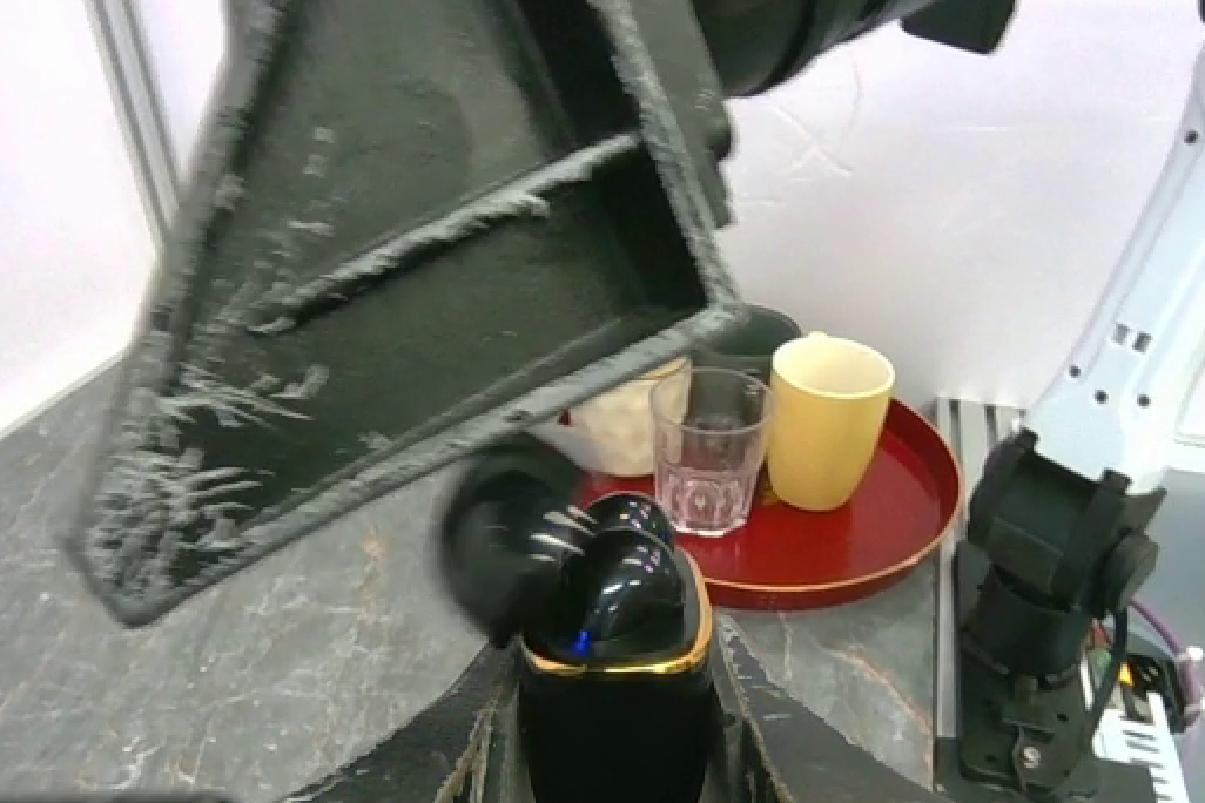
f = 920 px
What does the yellow ceramic cup at pixel (x=832, y=419) measure across?
73 mm.

What's the distance from my viewpoint to the dark green cup at pixel (x=757, y=332)?
698 mm.

Tell me the distance between the camera and the cream bowl.
646 mm.

